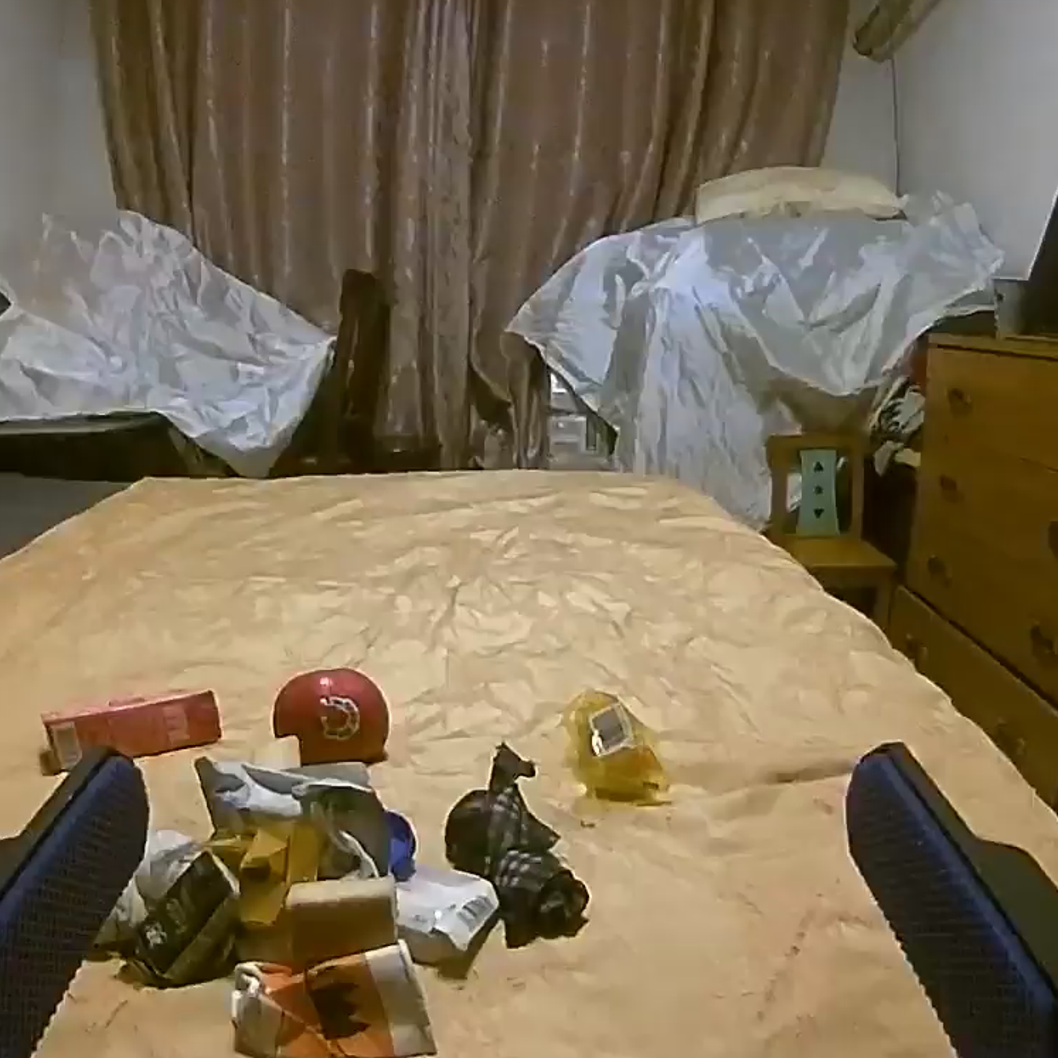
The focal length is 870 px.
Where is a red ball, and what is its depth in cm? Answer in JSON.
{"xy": [334, 711], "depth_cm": 56.4}
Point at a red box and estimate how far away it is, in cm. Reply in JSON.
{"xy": [145, 724], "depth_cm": 58.5}
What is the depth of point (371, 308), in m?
2.65
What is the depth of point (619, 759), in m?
0.54
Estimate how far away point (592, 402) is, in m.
2.42
